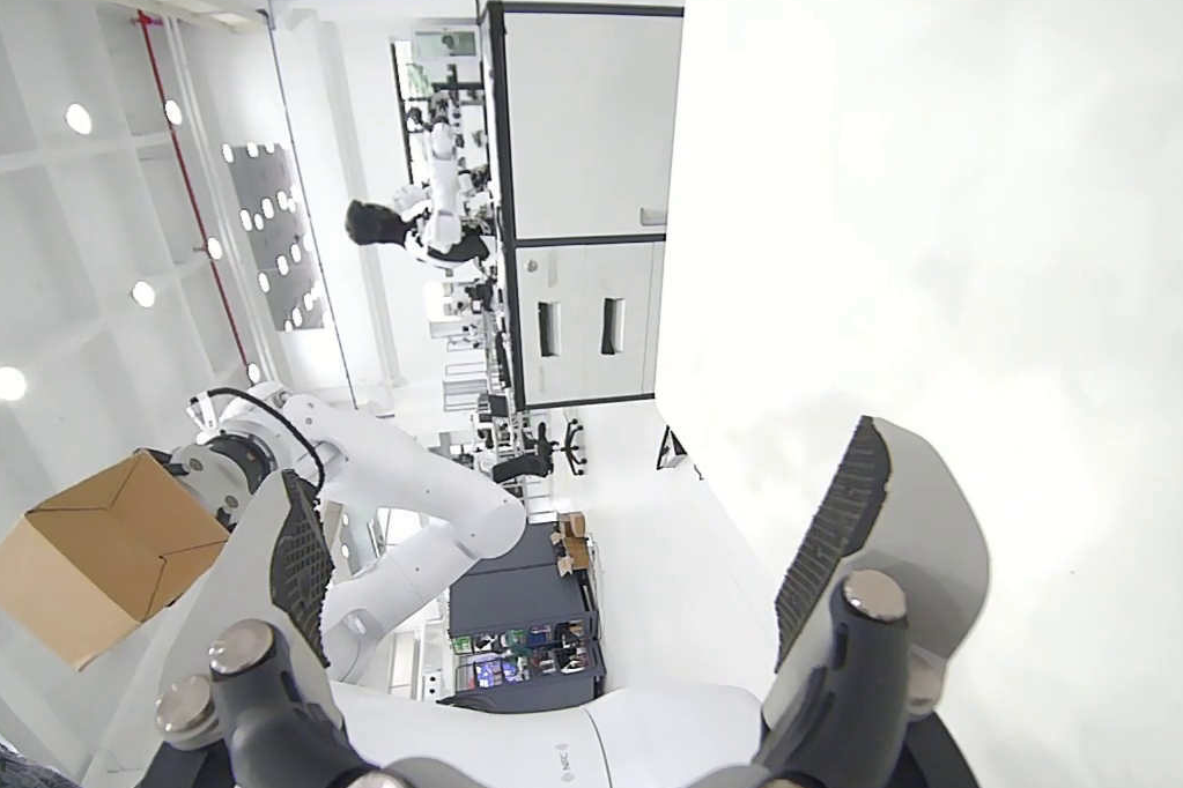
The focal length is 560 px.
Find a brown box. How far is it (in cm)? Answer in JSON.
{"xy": [104, 554], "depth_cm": 28.7}
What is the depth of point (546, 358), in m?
1.179
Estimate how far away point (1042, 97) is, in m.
0.258
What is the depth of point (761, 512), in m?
0.603
